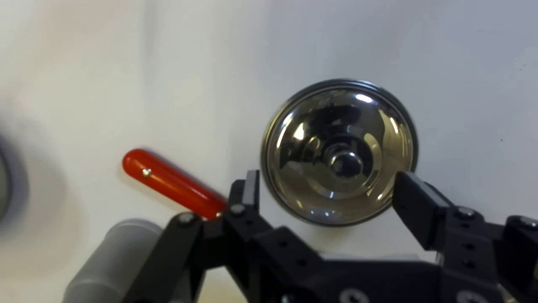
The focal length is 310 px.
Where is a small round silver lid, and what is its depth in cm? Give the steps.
Location: (340, 126)
Opposite edges: (293, 215), (382, 88)
Apparent span = √((382 - 293)² + (215 - 88)²) = 155 px
Physical span ≈ 8.9 cm
Distance = focal length · physical span / apparent span = 310 · 8.9 / 155 = 17.8 cm
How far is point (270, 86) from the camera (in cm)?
17.7
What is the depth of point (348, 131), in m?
0.171
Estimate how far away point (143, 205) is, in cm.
20.2
